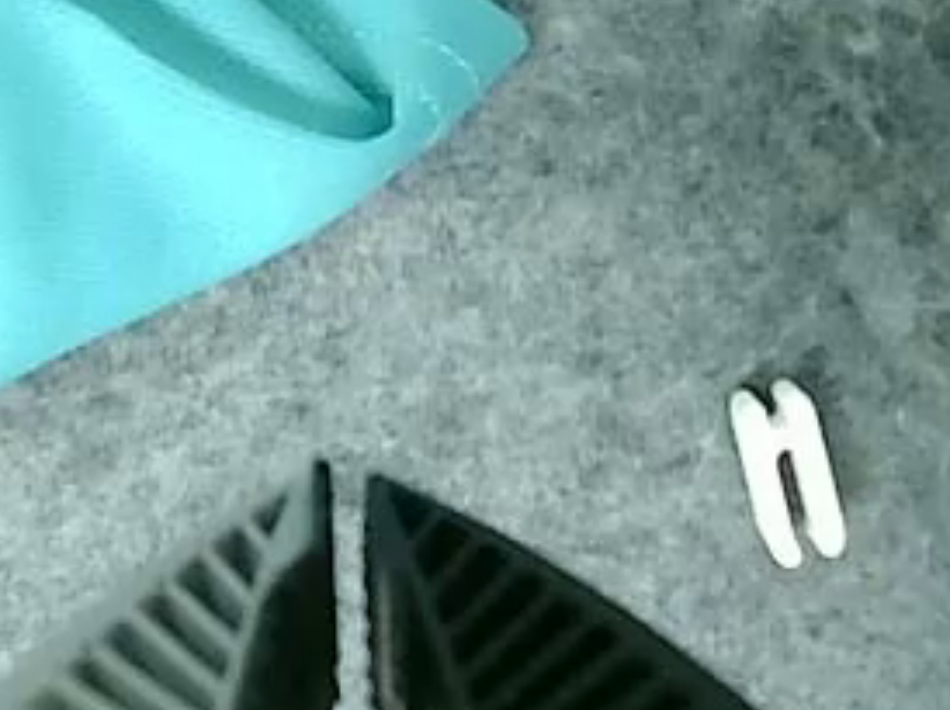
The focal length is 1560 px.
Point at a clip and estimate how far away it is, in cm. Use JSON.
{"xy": [785, 476], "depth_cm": 18.7}
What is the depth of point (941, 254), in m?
0.182
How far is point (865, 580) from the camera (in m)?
0.187
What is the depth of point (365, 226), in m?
0.188
